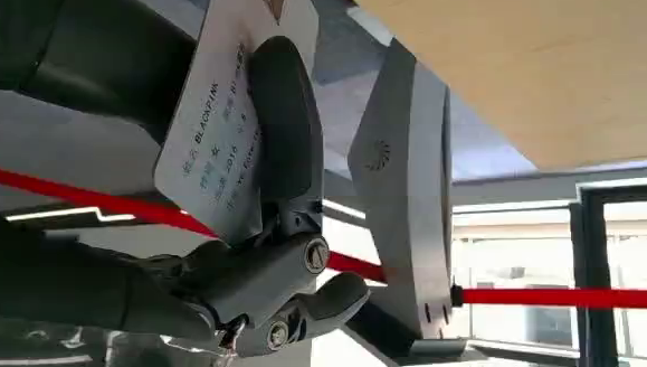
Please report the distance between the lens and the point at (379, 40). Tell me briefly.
The depth of the point at (379, 40) is 166.8 centimetres.

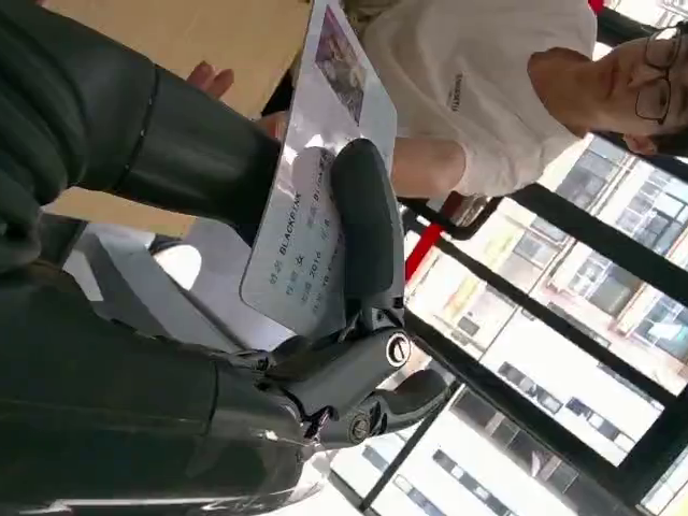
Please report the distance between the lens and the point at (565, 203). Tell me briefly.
The depth of the point at (565, 203) is 318.8 centimetres.

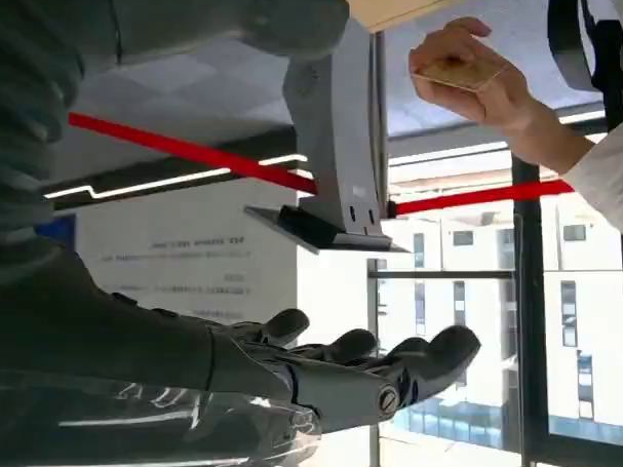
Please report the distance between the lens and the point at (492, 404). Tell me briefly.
The depth of the point at (492, 404) is 336.2 centimetres.

